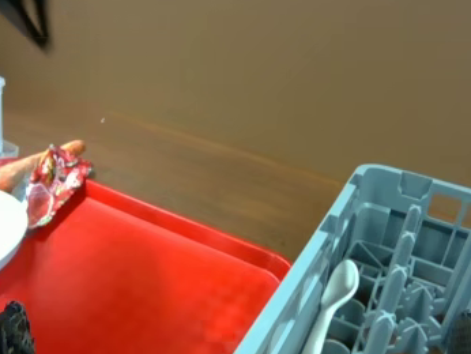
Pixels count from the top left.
Input: Moving forward 10 cm along where it's aimed, does the hand stay short of the white spoon at (332, 302)?
Output: Yes.
Input: In this picture, the white spoon at (332, 302) is left of the gripper or right?
Output: Right.
